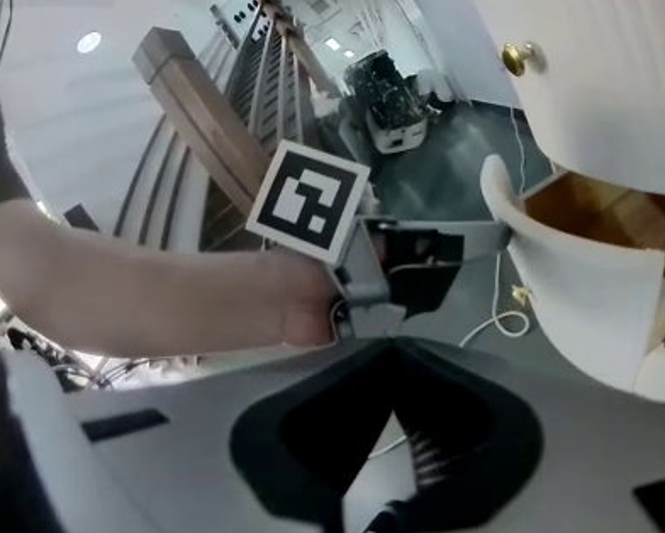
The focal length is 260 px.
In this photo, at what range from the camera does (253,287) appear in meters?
0.171

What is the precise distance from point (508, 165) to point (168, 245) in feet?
8.091

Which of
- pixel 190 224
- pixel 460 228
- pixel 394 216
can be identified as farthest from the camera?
pixel 190 224

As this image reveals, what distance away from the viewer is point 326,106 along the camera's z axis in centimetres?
202.0

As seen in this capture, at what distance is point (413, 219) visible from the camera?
1.284 m

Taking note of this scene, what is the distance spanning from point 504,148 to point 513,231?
140.6cm

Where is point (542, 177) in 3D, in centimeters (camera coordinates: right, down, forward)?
(85.3, -33.9, 77.9)

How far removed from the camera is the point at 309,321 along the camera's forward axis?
0.183 m

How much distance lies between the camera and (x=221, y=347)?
18.1 centimetres

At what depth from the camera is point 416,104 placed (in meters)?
2.519

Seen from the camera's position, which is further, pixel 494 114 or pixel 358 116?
pixel 358 116

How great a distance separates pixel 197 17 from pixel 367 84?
3.740 metres

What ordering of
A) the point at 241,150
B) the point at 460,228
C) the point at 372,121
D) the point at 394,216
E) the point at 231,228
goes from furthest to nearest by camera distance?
the point at 372,121 → the point at 231,228 → the point at 394,216 → the point at 241,150 → the point at 460,228

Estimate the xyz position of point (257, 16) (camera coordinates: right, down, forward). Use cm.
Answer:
(-75.6, -197.4, 151.0)

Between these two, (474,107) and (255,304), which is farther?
(474,107)

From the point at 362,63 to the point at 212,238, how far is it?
7.657ft

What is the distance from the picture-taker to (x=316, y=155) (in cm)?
15.5

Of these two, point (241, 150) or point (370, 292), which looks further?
point (241, 150)

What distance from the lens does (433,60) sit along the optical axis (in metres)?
2.487

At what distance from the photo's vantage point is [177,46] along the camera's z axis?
2.208ft

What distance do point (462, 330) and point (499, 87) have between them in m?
1.654

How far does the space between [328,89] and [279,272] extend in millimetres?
2738

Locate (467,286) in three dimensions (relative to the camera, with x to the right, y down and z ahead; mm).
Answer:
(427, 77, 755)
